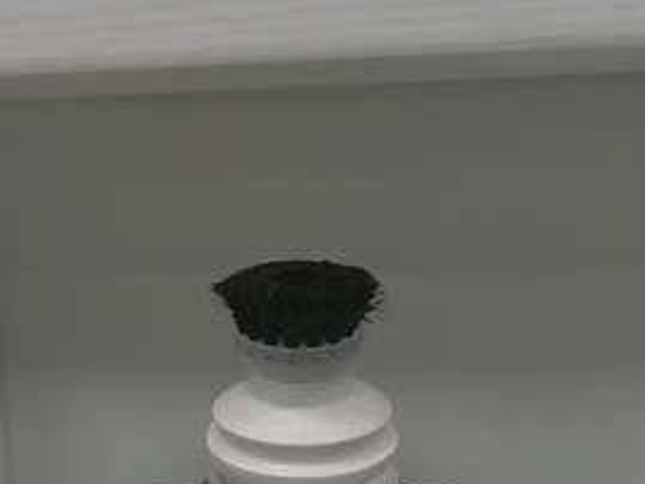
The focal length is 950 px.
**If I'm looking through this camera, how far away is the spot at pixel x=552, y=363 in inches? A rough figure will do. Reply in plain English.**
In camera coordinates, the spot at pixel x=552, y=363 has a depth of 11 inches.

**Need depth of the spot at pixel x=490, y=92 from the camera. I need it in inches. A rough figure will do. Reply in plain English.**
Along the camera's viewing axis, the spot at pixel x=490, y=92 is 10 inches out.

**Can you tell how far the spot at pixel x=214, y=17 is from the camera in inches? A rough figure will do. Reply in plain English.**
In this image, the depth of the spot at pixel x=214, y=17 is roughly 7 inches.

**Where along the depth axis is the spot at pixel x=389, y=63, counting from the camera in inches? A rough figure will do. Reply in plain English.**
The camera is separated from the spot at pixel x=389, y=63 by 7 inches.

